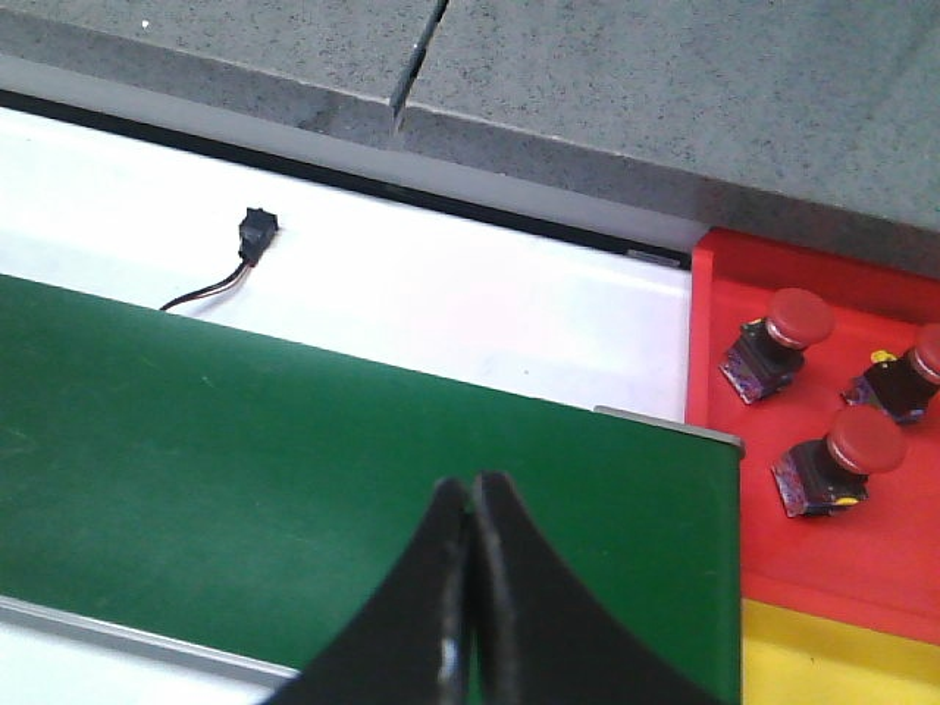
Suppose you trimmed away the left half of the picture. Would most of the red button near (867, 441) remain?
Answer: yes
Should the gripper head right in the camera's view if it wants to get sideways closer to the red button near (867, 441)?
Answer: yes
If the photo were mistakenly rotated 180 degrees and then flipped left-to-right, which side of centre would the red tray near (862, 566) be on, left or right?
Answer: right
